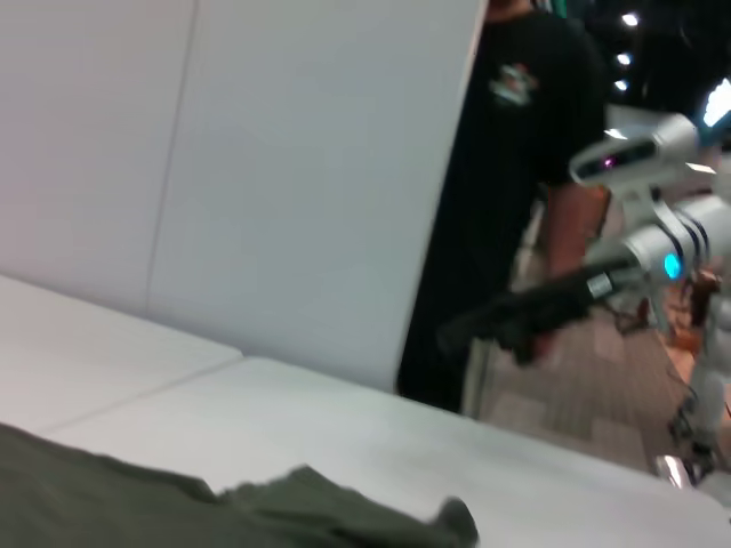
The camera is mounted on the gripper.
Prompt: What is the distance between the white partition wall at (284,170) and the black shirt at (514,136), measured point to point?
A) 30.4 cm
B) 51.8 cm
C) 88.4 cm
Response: A

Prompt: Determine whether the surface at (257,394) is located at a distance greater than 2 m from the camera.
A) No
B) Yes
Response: A

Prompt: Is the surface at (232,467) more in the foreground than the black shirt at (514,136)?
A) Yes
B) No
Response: A

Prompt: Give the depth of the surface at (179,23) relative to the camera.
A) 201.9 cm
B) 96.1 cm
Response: B

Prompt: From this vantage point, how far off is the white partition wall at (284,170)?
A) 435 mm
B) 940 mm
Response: B

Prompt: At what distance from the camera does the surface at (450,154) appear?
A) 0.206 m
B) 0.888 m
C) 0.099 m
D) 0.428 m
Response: B

